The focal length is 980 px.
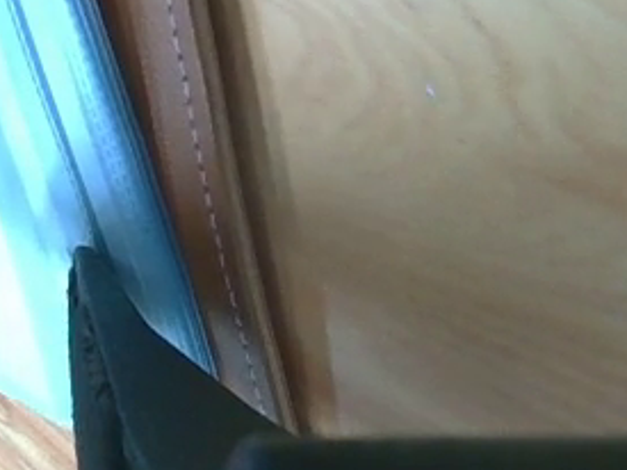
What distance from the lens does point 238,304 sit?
0.139 metres

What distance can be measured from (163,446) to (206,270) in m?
0.065

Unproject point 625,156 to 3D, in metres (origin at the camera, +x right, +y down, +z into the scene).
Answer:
(0.028, -0.008, 0.100)

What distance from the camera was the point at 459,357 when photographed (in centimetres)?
12.3

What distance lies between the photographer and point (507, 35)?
10.1 centimetres

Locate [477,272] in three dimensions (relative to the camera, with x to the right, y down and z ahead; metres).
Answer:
(0.017, 0.004, 0.116)

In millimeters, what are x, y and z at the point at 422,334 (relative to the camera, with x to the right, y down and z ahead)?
(12, 11, 125)

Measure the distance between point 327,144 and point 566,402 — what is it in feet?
0.123

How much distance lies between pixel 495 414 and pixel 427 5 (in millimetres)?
48

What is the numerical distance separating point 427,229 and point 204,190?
0.031 m

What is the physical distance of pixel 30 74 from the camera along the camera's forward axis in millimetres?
136

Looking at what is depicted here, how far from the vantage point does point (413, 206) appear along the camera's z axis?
4.61 inches

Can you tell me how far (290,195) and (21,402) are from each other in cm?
8.8

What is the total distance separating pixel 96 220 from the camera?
14.3cm

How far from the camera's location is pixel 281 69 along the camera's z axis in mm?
119

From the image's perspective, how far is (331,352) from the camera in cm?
13.7

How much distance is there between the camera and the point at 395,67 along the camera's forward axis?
0.110 m
